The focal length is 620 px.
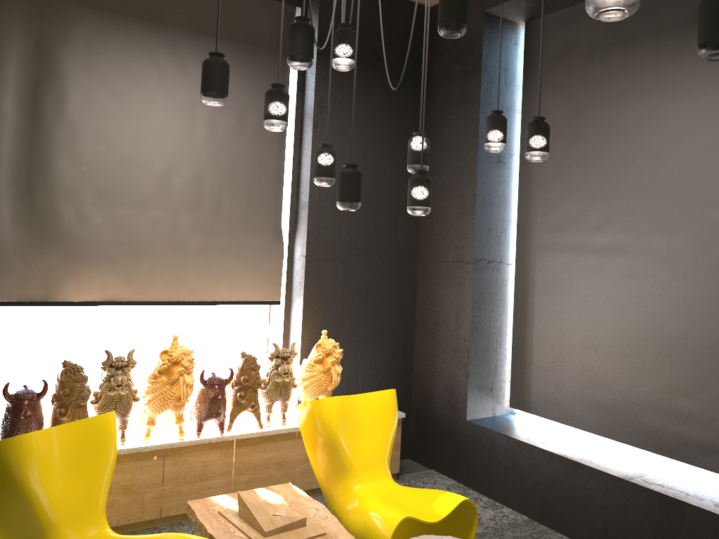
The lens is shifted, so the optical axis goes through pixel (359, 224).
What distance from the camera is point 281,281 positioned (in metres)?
4.92

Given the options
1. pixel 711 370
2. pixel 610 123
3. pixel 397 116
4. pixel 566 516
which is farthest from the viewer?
pixel 397 116

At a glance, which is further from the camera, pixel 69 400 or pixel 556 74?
pixel 556 74

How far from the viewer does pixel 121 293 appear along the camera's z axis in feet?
14.0

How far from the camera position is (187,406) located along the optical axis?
453 centimetres

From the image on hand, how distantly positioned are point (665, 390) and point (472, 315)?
1430mm

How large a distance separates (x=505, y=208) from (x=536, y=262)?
0.50 m

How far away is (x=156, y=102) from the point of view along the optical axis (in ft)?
14.4

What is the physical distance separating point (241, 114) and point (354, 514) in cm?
292

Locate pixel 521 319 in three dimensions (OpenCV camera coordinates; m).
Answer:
(1.29, 0.76, 4.94)

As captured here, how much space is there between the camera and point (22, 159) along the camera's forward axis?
3948 millimetres

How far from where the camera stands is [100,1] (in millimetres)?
4186

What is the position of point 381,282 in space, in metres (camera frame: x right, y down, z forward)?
(0.18, 0.48, 5.18)

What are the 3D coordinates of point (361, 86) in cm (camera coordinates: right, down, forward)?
(2, -113, 509)

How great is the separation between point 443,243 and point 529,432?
1583 millimetres

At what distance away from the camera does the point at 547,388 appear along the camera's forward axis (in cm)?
468

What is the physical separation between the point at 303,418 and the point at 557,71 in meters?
3.19

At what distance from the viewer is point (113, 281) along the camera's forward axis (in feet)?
13.9

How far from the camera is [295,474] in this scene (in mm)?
4293

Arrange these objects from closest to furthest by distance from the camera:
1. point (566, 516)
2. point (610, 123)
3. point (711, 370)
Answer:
point (711, 370), point (566, 516), point (610, 123)

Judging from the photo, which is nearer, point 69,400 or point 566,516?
point 69,400

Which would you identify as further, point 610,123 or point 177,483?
point 610,123

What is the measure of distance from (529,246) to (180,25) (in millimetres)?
3125
